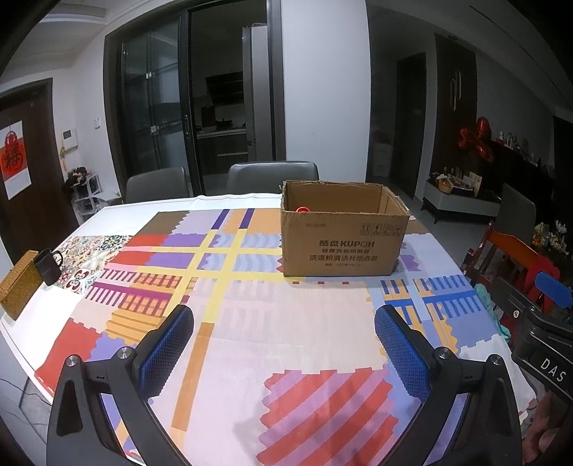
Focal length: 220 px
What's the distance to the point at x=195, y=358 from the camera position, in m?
0.291 metres.

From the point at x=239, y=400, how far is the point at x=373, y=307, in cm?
27.6 centimetres.

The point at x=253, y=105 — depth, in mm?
1466 millimetres.

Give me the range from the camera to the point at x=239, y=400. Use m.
0.239 metres.

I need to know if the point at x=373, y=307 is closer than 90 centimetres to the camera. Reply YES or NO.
YES.

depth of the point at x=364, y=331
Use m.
0.325 metres.

